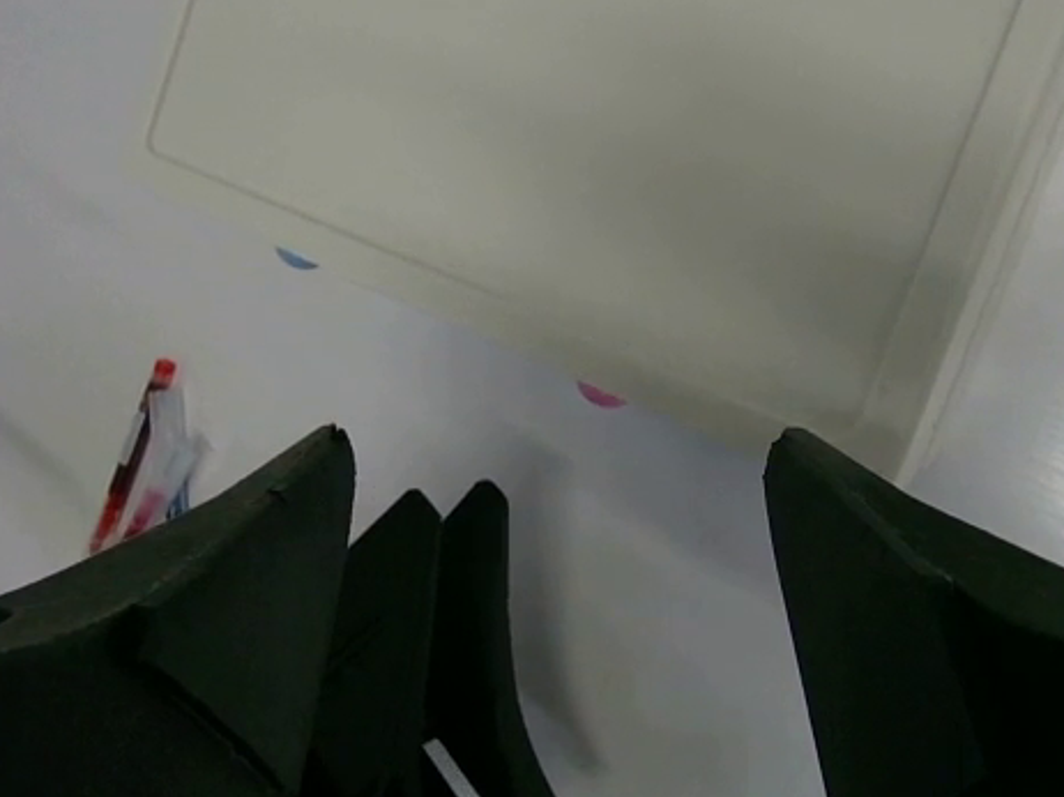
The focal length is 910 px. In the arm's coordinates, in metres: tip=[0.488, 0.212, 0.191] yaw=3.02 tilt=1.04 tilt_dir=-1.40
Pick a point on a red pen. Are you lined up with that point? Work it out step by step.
Red pen: at (162, 374)
Where the gripper would land if it went straight down: (808, 432)
Gap right in the picture ≈ -0.328 m
Gap up in the picture ≈ 0.028 m
Picture right, in the arm's axes = (cos(yaw), sin(yaw)) = (cos(3.02), sin(3.02)) = (-0.993, 0.121)
Picture up, in the arm's axes = (-sin(yaw), cos(yaw)) = (-0.121, -0.993)
Move = gap right × picture right + gap up × picture up = -0.328 × (-0.993, 0.121) + 0.028 × (-0.121, -0.993) = (0.322, -0.067) m
Target = tip + move = (0.488, 0.212) + (0.322, -0.067) = (0.810, 0.145) m
Distance to move = √(0.322² + (-0.067)²) = 0.329 m
Lined up (within 0.02 m)? 0.329 ≥ 0.02, so no
